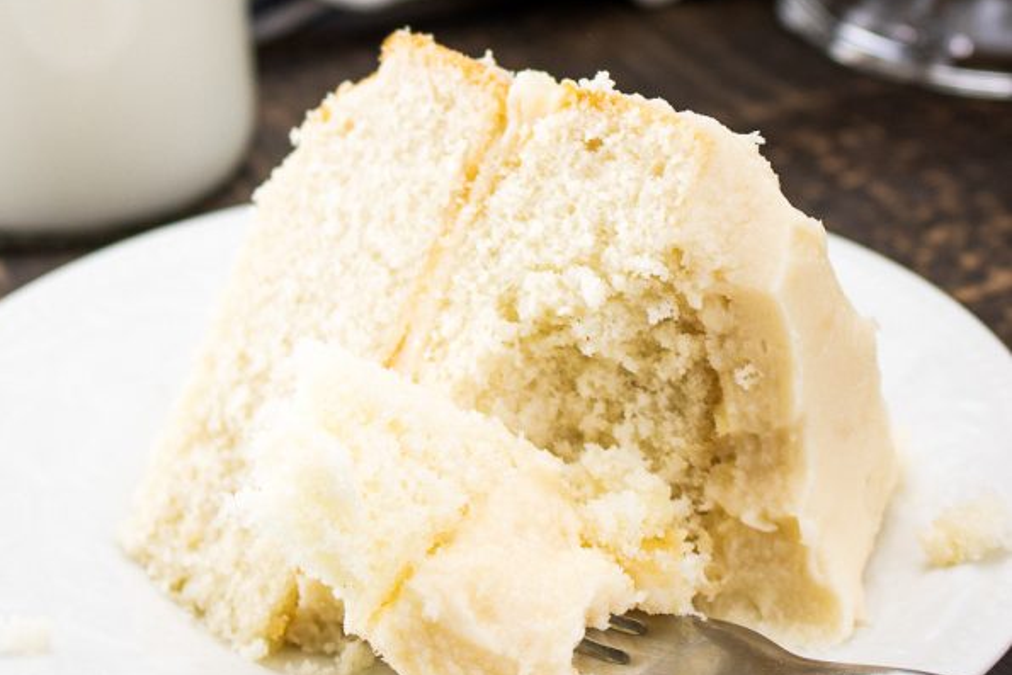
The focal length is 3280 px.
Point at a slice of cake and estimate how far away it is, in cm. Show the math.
Pixel: (516, 395)
Endpoints: (165, 436), (871, 352)
Size in the image = √((871 - 165)² + (436 - 352)²) = 711 px
Real size ≈ 10.6 cm
Depth = focal length · real size / size in the image = 3280 · 10.6 / 711 = 48.9 cm
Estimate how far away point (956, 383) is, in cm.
52.4
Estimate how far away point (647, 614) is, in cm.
48.3
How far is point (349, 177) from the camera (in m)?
0.518
